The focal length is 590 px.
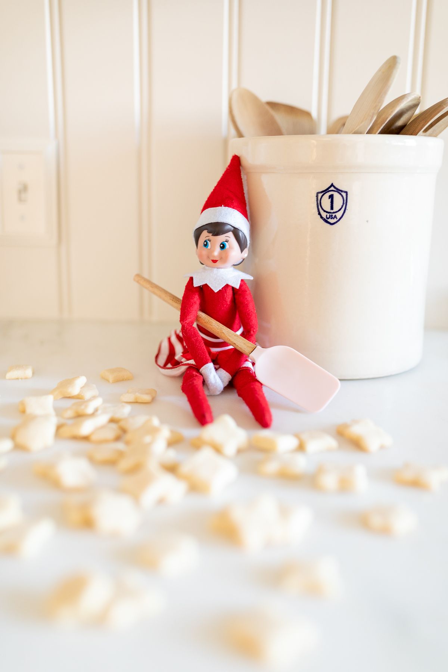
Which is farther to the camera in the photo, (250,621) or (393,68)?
(393,68)

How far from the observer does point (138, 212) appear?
0.96 m

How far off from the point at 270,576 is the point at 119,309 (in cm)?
70

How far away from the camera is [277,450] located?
1.75 ft

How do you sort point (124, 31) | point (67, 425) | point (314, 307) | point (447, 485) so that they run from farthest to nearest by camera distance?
point (124, 31) > point (314, 307) > point (67, 425) > point (447, 485)

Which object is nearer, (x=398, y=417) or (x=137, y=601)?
(x=137, y=601)

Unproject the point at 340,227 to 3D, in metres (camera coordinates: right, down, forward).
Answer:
(0.13, -0.13, 0.68)

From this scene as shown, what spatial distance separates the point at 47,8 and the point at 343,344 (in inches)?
26.9

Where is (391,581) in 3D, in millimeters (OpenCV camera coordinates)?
(104, 153, 371)

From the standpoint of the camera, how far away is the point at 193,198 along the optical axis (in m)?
0.95

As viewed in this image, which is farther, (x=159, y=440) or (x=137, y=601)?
(x=159, y=440)

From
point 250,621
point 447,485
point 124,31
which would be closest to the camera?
point 250,621

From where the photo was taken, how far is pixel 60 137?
94 cm

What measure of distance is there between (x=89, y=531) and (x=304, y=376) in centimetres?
31

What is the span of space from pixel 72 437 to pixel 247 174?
0.38 metres

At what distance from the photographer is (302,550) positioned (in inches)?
15.7

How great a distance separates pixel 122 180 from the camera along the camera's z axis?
950 mm

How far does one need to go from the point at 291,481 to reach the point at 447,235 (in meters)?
0.60

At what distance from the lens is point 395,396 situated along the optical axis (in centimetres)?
69

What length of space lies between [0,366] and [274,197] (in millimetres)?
416

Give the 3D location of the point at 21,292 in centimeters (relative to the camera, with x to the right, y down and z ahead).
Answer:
(-34, -7, 100)

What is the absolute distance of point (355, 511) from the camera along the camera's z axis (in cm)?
44

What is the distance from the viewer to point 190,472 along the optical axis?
1.54ft
